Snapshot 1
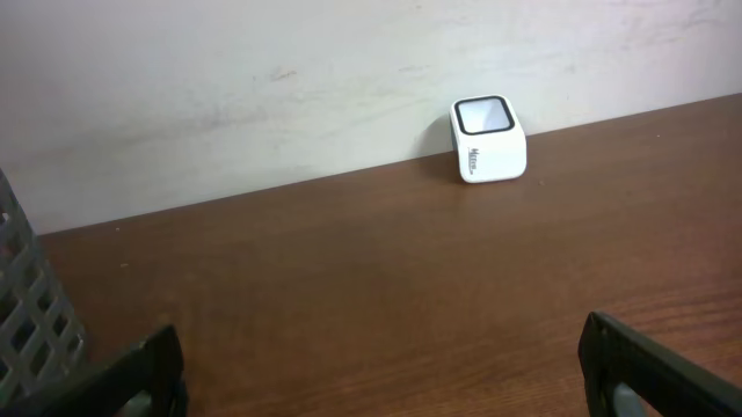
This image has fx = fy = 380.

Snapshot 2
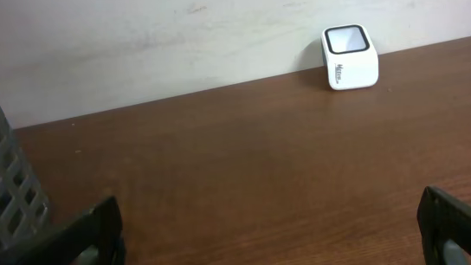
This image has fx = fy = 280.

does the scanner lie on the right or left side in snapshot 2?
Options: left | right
right
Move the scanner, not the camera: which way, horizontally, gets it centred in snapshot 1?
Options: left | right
left
